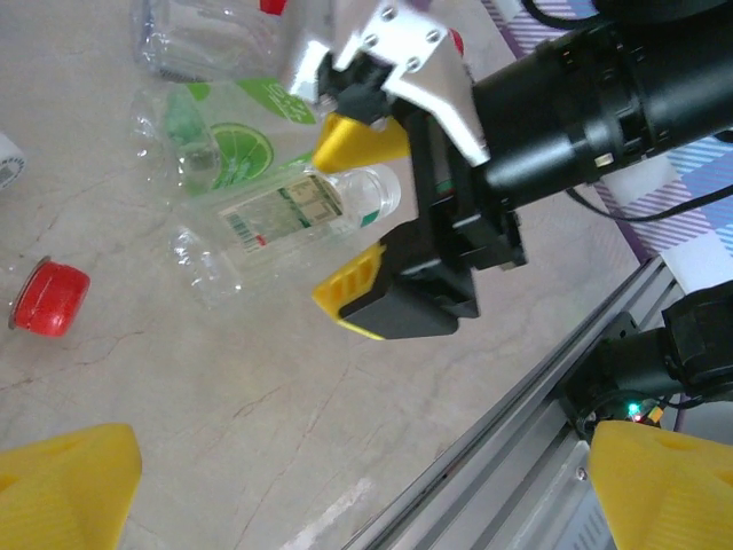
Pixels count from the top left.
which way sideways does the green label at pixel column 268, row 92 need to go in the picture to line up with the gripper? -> right
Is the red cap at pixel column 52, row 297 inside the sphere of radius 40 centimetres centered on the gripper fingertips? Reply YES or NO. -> YES
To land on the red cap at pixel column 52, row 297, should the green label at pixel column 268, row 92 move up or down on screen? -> down
